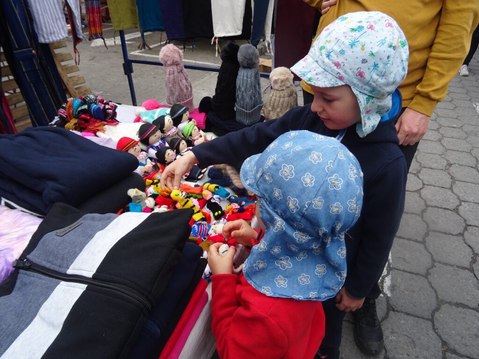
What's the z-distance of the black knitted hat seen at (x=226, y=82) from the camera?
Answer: 125.7 centimeters.
